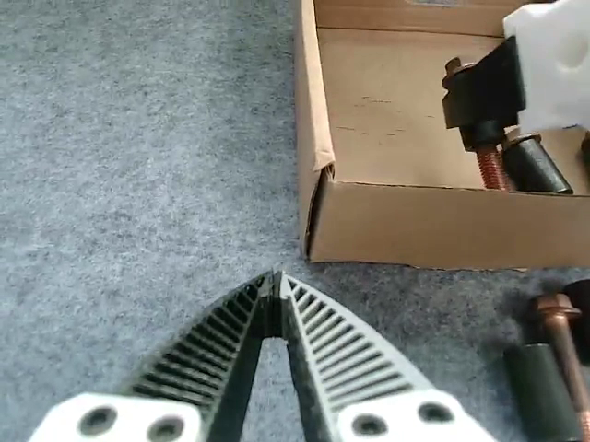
**Question:** Of the spot at [289, 76] and the spot at [419, 346], which sits deeper in the scene?
**Answer:** The spot at [289, 76].

**Question:** Of the spot at [171, 272] and the spot at [157, 65], which sits deeper in the scene?
**Answer:** The spot at [157, 65].

**Question:** Of the spot at [494, 329] and the spot at [356, 87], which sits deeper in the scene?
**Answer:** The spot at [356, 87].

**Question:** What's the 3D distance the spot at [248, 14] to the spot at [157, 65] (centimeters)?
**Answer:** Around 7.7 cm.

**Question:** What's the camera's distance to the spot at [248, 14] (centimeters)?
**Answer:** Around 28.0 cm.

**Question:** What's the 3D distance the spot at [356, 87] to the spot at [171, 272] (centimeters)?
**Answer:** Around 15.0 cm.

